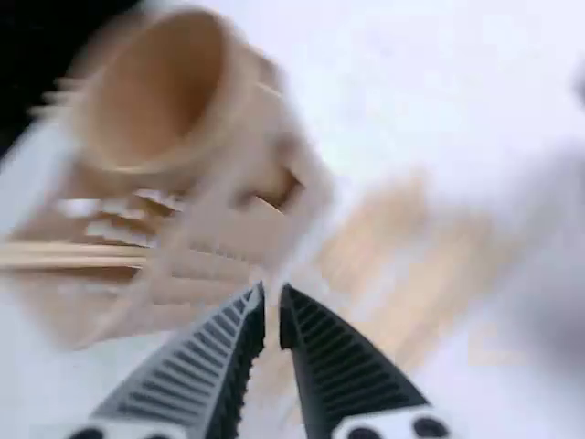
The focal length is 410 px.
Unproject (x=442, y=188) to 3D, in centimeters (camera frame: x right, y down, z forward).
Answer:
(11.2, -2.4, 30.9)

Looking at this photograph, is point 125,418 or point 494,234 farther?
point 494,234

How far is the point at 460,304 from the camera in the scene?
0.934ft

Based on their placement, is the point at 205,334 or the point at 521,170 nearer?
the point at 205,334

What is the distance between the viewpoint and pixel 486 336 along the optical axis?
0.275 m

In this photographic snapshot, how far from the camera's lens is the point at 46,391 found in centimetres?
37.1

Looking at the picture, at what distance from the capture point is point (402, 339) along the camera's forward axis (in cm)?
29.0

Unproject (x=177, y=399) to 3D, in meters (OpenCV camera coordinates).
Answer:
(-0.023, 0.035, 0.081)

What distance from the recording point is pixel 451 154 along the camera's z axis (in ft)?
1.033

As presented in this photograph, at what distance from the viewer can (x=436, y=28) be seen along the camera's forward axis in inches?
13.70

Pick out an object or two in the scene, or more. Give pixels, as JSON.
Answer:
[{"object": "basket", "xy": [138, 265]}, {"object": "paper cup", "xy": [156, 101]}]

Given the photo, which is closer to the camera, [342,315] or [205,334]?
[205,334]

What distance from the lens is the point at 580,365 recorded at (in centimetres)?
25.5

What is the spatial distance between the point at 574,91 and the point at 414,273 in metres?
0.180

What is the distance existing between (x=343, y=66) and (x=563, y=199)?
20.4cm

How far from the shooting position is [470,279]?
287 mm

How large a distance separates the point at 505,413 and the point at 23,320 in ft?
1.376

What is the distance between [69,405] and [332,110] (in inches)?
13.51
